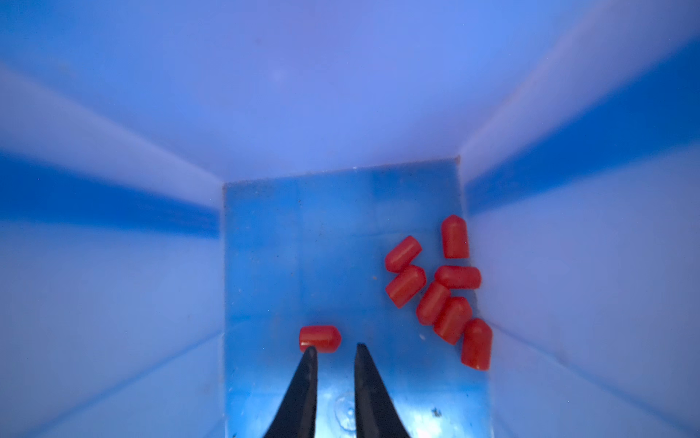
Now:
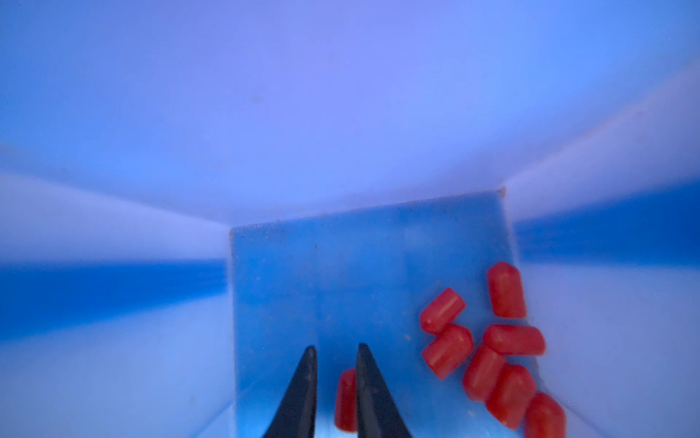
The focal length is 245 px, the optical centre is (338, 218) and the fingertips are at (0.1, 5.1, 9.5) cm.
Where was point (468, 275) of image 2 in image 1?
[425, 226]
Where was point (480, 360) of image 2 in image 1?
[431, 293]
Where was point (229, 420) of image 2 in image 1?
[218, 347]
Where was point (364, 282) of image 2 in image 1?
[339, 232]
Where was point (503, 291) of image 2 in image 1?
[452, 238]
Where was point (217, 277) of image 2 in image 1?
[211, 223]
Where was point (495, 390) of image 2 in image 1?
[441, 315]
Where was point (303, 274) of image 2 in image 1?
[287, 225]
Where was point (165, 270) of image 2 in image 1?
[168, 204]
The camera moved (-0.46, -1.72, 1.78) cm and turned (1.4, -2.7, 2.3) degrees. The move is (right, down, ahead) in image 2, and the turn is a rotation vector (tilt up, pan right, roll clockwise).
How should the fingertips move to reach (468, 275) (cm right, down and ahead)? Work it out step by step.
Same point in image 1: (425, 226)
Lens distortion: small
Corrected for the turn = (425, 226) rotated by (-1.4, 2.7, -2.3) degrees = (439, 228)
Shift in y = 228 − 275 = -47 px
Pixels from centre = 228 − 218 = 10 px
Depth = (focal length × move down − pixels from centre × move ahead) / shift = (245 × (-1.72) − 10 × 1.78) / (-47) = (-421.4 − 17.8) / (-47) = -439.2 / (-47) = 9.3 cm
Right of the camera ≈ 5.0 cm
Down from the camera ≈ 2.0 cm
From the fingertips = (right, down, depth) − fingertips = (5.0, 2.0, 9.3) − (0.1, 5.1, 9.5) = (4.9, -3.1, -0.2) cm
Between the fingers? no
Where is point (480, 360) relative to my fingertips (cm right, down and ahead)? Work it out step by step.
Same point in image 1: (431, 293)
Lens distortion: small
Corrected for the turn = (431, 293) rotated by (-1.4, 2.7, -2.3) degrees = (448, 297)
Shift in y = 297 − 360 = -63 px
Pixels from centre = 297 − 218 = 79 px
Depth = (focal length × move down − pixels from centre × move ahead) / shift = (245 × (-1.72) − 79 × 1.78) / (-63) = (-421.4 − 140.62) / (-63) = -562.02 / (-63) = 8.9 cm
Right of the camera ≈ 5.2 cm
Down from the camera ≈ 4.8 cm
From the fingertips = (right, down, depth) − fingertips = (5.2, 4.8, 8.9) − (0.1, 5.1, 9.5) = (5.1, -0.3, -0.6) cm
Between the fingers? no
